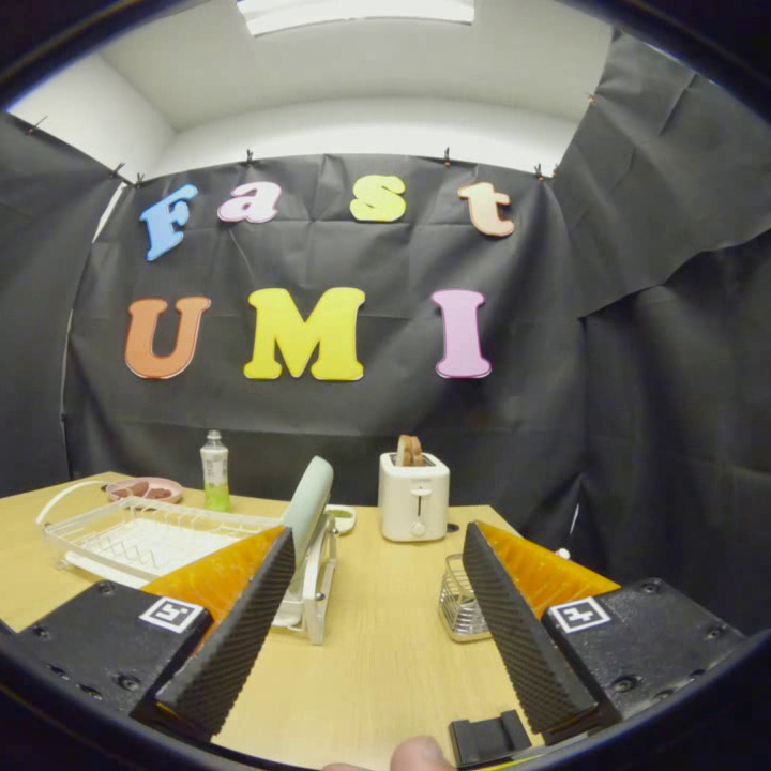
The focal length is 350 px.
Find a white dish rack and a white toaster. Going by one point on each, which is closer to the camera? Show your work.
White dish rack: pixel (149, 541), depth ≈ 40.1 cm
White toaster: pixel (413, 498), depth ≈ 57.2 cm
Depths: 40.1 < 57.2
Answer: white dish rack
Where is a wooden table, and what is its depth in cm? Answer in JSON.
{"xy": [386, 643], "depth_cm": 26.6}
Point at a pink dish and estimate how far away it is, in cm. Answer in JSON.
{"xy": [145, 489], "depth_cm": 67.0}
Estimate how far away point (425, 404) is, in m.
0.927
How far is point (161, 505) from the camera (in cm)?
48.2
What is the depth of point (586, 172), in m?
0.708
